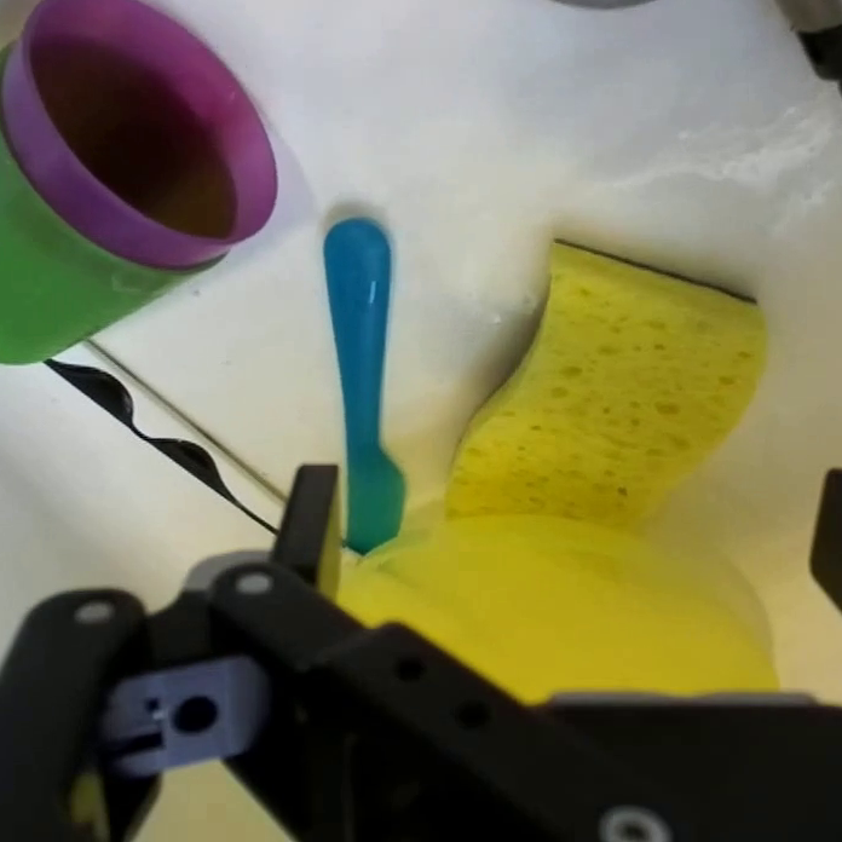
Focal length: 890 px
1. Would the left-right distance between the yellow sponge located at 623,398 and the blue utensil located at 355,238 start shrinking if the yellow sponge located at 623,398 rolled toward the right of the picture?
No.
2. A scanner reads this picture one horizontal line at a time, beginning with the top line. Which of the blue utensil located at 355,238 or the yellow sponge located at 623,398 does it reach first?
The blue utensil.
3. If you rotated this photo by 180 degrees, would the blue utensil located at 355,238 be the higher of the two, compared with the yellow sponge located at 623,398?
No.
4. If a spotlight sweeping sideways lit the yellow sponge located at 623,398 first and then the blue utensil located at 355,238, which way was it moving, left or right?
Left.
